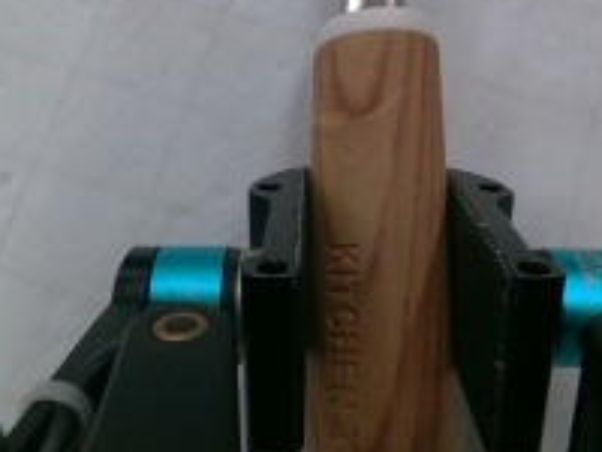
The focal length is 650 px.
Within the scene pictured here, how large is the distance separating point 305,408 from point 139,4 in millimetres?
85

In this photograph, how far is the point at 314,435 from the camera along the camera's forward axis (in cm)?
8.2

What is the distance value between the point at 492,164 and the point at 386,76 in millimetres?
37

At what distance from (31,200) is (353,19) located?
68 millimetres

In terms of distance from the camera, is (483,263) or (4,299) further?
(4,299)

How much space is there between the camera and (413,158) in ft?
0.271

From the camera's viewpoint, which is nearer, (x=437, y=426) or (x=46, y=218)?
(x=437, y=426)

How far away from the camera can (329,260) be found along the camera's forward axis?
0.082 metres

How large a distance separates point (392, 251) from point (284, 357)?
19 mm

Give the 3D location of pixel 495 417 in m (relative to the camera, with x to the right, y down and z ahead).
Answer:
(0.021, 0.020, 0.071)

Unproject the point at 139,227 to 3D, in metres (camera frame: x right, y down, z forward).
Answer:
(-0.028, 0.000, 0.116)

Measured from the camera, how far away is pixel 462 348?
0.079 metres

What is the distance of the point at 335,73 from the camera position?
0.291ft

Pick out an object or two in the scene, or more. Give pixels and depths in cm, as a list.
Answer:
- wooden handle (374, 122): 8.4 cm

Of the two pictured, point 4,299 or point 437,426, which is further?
point 4,299

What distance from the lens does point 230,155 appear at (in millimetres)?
118

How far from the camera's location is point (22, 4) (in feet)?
0.420

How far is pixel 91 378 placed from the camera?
0.066 metres
